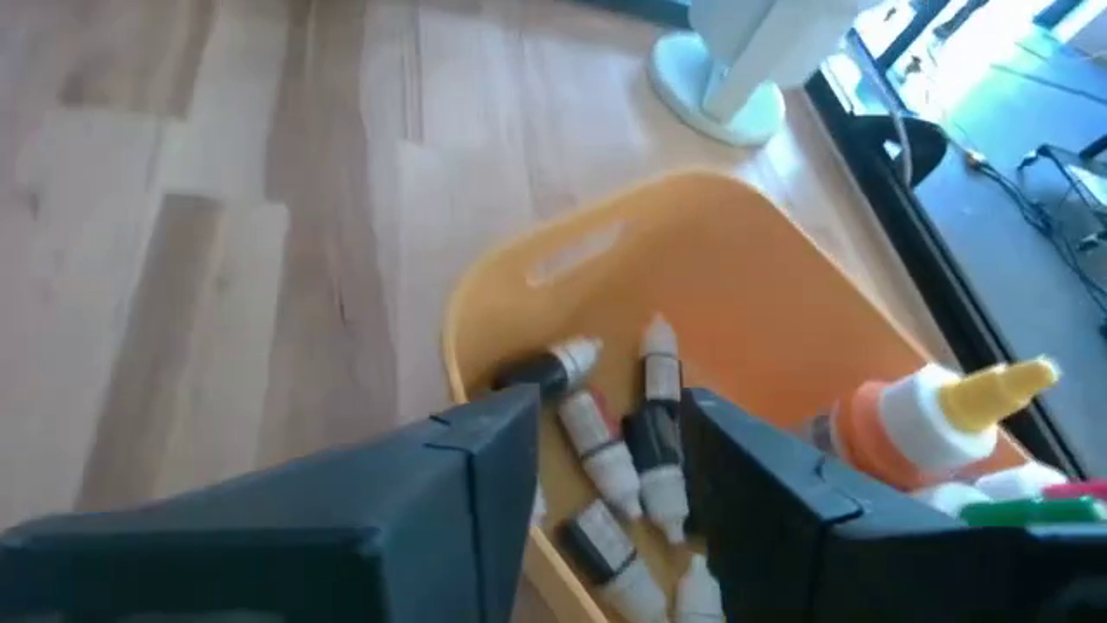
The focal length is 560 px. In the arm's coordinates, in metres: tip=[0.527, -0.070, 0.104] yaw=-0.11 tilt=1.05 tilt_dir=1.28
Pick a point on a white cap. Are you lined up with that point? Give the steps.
White cap: at (1016, 483)
Going straight down, the gripper lands at: (503, 549)
Gap right in the image ≈ 0.118 m
Gap up in the image ≈ 0.002 m
Image right, in the arm's axes = (cos(yaw), sin(yaw)) = (cos(-0.11), sin(-0.11)) = (0.994, -0.110)
Image up, in the arm's axes = (-sin(yaw), cos(yaw)) = (0.110, 0.994)
Move = gap right × image right + gap up × image up = 0.118 × (0.994, -0.110) + 0.002 × (0.110, 0.994) = (0.118, -0.011) m
Target = tip + move = (0.527, -0.070) + (0.118, -0.011) = (0.645, -0.081) m
Distance to move = √(0.118² + (-0.011)²) = 0.119 m
Lined up (within 0.02 m)? 0.119 ≥ 0.02, so no
